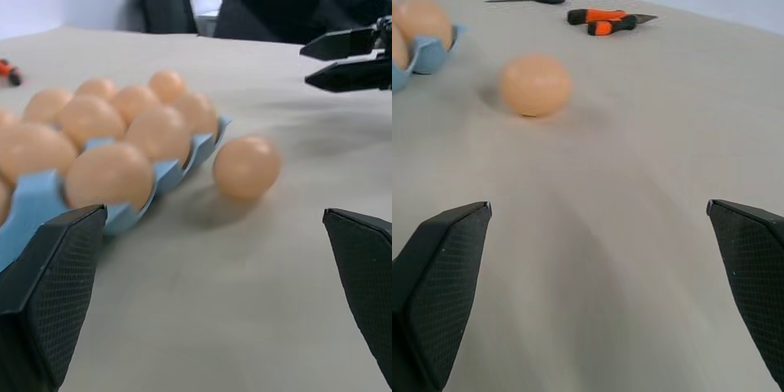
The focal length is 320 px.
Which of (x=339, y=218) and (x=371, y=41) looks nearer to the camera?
(x=339, y=218)

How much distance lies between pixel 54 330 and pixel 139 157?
0.401 feet

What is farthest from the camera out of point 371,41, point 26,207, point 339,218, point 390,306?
point 371,41

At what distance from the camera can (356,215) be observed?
0.301ft

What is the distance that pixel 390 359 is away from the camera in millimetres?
69

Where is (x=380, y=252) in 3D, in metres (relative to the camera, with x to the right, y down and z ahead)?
(0.042, 0.013, 0.074)

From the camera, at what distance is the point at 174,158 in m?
0.20

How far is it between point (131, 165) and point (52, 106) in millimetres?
98

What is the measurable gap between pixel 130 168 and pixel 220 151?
0.07m

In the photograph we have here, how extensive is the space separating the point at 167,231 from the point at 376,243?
14.4 centimetres

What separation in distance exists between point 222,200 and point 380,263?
161mm

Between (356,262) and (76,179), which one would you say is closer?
(356,262)

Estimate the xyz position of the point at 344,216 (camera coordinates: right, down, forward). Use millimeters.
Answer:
(43, 6, 94)

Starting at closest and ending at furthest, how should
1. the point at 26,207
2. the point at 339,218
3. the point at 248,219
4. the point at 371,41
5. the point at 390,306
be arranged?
the point at 390,306 → the point at 339,218 → the point at 26,207 → the point at 248,219 → the point at 371,41

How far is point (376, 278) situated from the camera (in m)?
0.07

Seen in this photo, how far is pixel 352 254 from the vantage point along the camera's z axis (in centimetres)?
8.7

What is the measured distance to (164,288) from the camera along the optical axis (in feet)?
0.56

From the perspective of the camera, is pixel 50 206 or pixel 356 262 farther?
pixel 50 206

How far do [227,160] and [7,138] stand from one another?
0.427 ft

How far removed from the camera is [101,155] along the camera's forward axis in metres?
0.17

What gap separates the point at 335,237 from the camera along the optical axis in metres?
0.10

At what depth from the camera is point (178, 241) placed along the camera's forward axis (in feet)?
0.65

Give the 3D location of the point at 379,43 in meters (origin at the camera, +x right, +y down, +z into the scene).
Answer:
(0.186, -0.155, 0.323)
